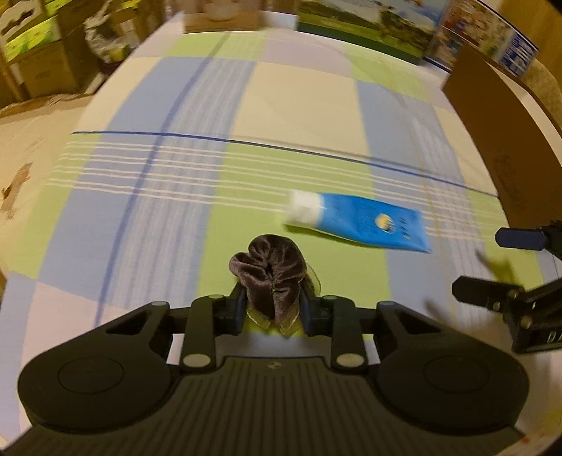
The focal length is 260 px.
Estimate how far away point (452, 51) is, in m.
0.40
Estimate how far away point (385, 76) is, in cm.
36.2
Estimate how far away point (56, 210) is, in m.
0.18
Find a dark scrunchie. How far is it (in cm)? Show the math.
Pixel: (272, 269)
Edge pixels: (249, 245), (295, 302)
Size in the image = √((295 − 249)² + (302 − 245)²) = 73 px
Physical size ≈ 4.1 cm
Depth = focal length × physical size / size in the image = 260 × 4.1 / 73 = 14.6 cm
